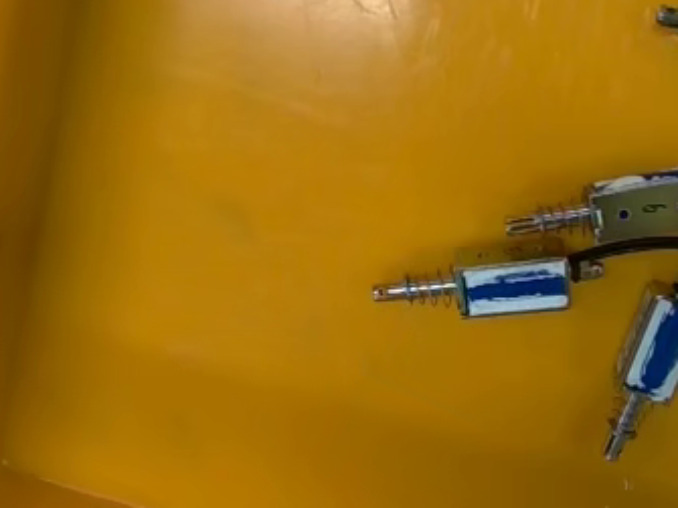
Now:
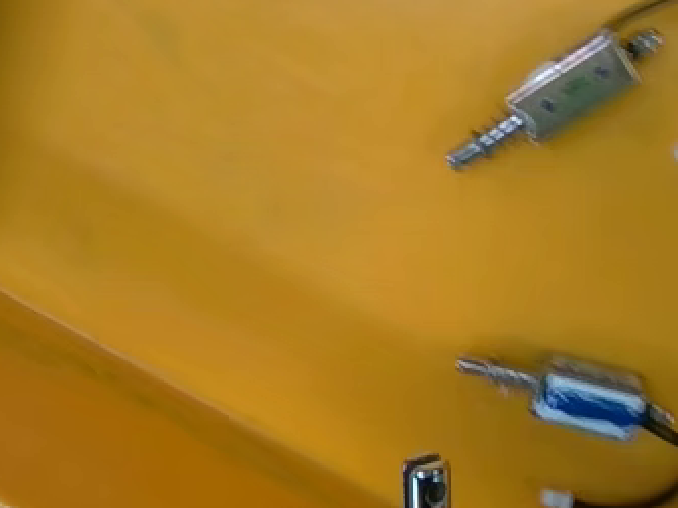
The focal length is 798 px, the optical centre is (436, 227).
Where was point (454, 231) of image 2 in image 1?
[553, 345]
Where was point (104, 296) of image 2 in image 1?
[211, 481]
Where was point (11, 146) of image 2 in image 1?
[92, 353]
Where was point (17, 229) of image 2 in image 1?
[110, 434]
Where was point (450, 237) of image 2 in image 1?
[550, 351]
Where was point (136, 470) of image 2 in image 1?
out of view
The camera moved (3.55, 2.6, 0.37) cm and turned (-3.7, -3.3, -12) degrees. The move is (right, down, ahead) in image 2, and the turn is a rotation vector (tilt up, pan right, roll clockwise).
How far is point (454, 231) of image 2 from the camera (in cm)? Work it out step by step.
Same point in image 1: (553, 345)
Lens distortion: small
With the camera's turn undone = (553, 345) rotated by (3.7, 3.3, 12) degrees = (577, 320)
Disparity in x = 577 - 454 = 123 px
Pixels from centre = 577 - 436 = 141 px
Depth = (focal length * move right - pixels from centre * move ahead) / disparity = (798 * 3.55 - 141 * 0.37) / 123 = (2832.9 - 52.17) / 123 = 2780.73 / 123 = 22.6 cm
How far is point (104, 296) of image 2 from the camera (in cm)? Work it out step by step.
Same point in image 1: (211, 481)
Lens distortion: small
With the camera's turn undone = (211, 481) rotated by (3.7, 3.3, 12) degrees = (222, 377)
Disparity in x = 222 - 104 = 118 px
Pixels from centre = 222 - 436 = -214 px
Depth = (focal length * move right - pixels from centre * move ahead) / disparity = (798 * 3.55 - (-214) * 0.37) / 118 = (2832.9 - (-79.18)) / 118 = 2912.08 / 118 = 24.7 cm
